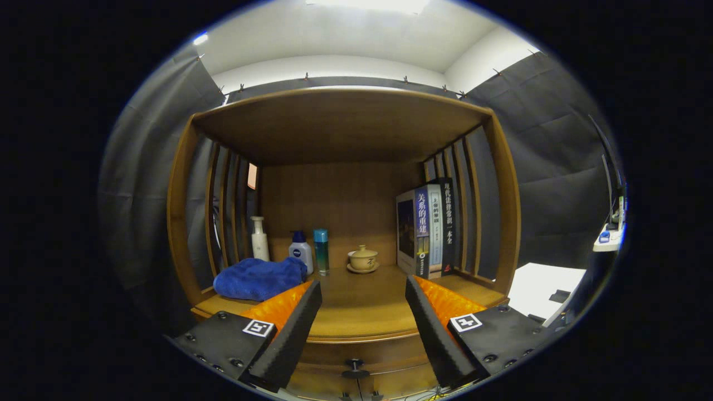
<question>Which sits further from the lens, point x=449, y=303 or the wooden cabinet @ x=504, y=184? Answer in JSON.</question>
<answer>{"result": "wooden cabinet @ x=504, y=184"}</answer>
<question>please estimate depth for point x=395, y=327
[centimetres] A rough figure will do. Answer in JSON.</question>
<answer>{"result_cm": 20}</answer>
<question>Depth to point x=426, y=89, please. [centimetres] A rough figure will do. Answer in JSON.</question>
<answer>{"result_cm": 113}</answer>
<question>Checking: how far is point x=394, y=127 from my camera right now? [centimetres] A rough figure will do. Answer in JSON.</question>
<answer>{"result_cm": 31}</answer>
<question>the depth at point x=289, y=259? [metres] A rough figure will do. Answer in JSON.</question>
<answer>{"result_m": 0.35}</answer>
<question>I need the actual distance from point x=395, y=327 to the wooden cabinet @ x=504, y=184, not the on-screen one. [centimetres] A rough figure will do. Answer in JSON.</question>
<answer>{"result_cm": 29}</answer>
